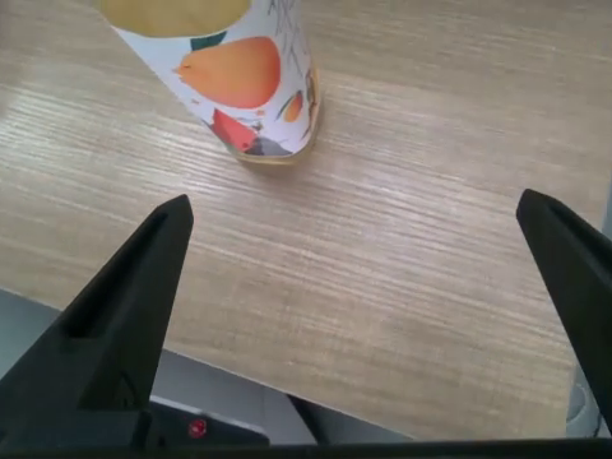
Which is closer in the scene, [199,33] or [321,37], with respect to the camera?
[199,33]

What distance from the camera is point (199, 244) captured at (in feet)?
0.85

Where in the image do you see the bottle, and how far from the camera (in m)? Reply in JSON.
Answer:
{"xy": [232, 77], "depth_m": 0.170}

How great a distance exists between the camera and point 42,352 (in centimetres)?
7.5

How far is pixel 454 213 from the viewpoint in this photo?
9.58 inches

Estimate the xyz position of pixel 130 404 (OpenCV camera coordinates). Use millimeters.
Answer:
(-35, 35, 83)

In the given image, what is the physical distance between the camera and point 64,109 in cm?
29.3

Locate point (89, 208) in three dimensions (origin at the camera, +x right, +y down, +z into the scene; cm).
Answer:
(-14.0, -1.4, 27.3)

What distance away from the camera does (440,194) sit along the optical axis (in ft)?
0.81

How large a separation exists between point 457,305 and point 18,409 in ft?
0.69

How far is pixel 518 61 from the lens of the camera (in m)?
0.26

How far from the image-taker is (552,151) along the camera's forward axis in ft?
0.80

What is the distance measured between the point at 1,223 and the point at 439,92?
298mm

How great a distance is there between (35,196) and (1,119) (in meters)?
0.07

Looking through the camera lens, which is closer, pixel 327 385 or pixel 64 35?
pixel 327 385

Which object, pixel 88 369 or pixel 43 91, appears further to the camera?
pixel 43 91

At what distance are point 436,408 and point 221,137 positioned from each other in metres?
0.19

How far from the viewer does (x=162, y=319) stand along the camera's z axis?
103mm
